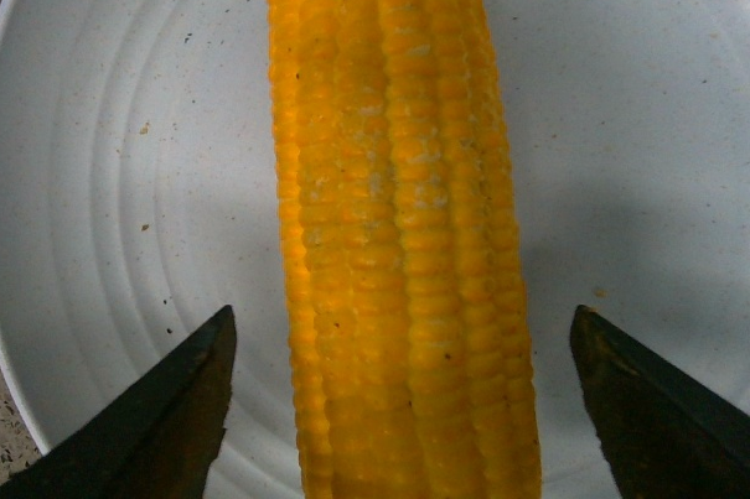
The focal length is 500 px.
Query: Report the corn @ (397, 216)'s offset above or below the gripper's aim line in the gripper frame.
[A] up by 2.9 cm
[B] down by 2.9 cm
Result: [A]
